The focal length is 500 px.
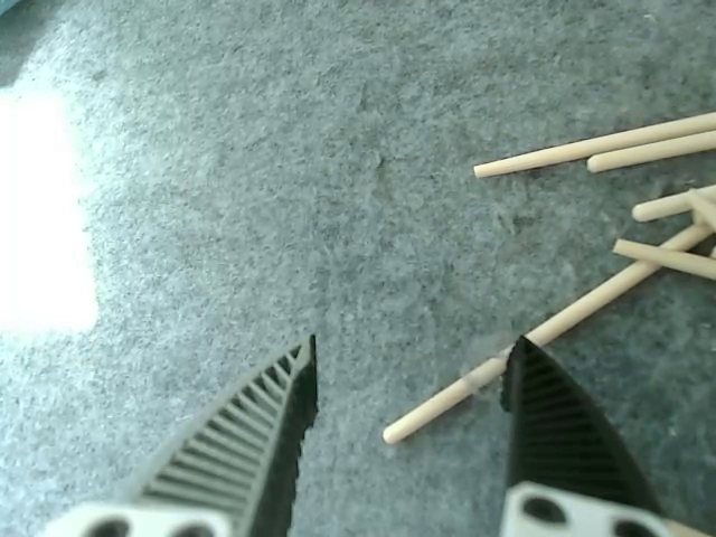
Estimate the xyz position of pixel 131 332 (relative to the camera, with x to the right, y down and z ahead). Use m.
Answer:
(-0.097, 0.027, 0.218)

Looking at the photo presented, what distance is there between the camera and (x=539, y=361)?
0.377 feet

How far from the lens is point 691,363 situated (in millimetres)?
147

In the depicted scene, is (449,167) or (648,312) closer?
(648,312)

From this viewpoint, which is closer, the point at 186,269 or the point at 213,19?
the point at 186,269

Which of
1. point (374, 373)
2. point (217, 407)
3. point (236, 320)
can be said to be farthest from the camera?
point (236, 320)

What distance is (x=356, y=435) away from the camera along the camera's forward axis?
173 millimetres

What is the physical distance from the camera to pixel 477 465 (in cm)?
15.7

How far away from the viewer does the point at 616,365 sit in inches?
6.04

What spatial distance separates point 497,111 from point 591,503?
15.4 centimetres

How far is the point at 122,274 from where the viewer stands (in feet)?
0.76

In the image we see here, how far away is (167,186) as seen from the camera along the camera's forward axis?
9.40 inches

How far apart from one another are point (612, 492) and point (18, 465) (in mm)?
236

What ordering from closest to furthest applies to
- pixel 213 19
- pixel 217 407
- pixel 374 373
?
pixel 217 407 < pixel 374 373 < pixel 213 19

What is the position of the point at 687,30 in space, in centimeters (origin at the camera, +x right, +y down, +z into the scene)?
(11.8, -8.5, 18.0)

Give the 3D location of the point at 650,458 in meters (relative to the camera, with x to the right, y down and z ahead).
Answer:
(0.083, 0.053, 0.143)

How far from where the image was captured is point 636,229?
0.538 ft

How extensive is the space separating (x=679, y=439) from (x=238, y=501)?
4.98 inches

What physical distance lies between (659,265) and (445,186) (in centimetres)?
7.5

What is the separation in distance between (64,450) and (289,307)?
0.373 ft

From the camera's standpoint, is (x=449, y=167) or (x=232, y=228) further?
(x=232, y=228)

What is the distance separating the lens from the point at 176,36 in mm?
273

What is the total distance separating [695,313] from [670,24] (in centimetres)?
10.8
